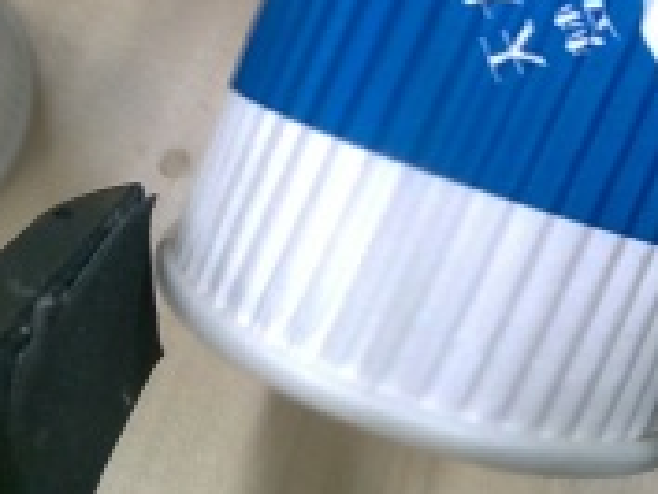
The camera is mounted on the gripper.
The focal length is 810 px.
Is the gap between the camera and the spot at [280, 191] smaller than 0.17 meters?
yes
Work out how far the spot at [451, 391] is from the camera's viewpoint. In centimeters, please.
6.7 centimeters
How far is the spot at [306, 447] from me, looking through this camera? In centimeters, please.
15.3 centimeters
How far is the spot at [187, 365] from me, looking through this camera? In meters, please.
0.157 meters
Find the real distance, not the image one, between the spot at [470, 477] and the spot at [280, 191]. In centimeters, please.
9.9 centimeters
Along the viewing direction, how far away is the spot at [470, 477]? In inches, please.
6.0 inches
